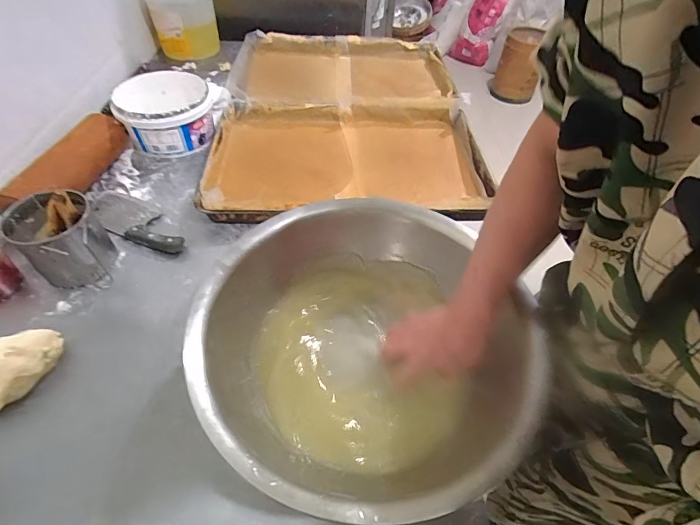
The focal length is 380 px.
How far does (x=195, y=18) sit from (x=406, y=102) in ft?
2.161

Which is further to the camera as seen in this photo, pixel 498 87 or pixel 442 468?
pixel 498 87

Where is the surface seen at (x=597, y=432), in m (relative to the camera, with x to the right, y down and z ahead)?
(0.289, 0.198, 0.444)

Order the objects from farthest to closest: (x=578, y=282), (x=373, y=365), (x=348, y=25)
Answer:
(x=348, y=25) → (x=373, y=365) → (x=578, y=282)

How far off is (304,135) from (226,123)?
18.6 centimetres

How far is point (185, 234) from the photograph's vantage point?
729mm

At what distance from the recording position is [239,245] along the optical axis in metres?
0.539

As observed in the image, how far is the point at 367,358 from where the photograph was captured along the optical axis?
1.875ft

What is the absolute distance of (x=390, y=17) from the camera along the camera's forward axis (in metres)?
2.100

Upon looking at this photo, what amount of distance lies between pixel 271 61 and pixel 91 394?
3.398ft

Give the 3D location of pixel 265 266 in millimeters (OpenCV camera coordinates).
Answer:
(-126, 6, 569)

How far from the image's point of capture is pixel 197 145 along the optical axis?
0.897 m

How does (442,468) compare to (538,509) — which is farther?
(538,509)

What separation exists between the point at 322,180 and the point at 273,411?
1.658 feet

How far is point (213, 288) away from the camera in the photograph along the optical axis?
489mm

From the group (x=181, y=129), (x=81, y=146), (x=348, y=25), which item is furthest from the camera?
(x=348, y=25)

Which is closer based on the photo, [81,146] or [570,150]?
[570,150]

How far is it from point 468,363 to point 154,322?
19.03 inches

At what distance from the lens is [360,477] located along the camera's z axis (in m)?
0.449

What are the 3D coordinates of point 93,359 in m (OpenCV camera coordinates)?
(-0.378, 0.143, 0.561)

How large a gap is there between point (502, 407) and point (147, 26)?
4.586 feet

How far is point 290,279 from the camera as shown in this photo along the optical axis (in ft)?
1.987

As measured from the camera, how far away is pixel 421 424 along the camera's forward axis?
502 millimetres
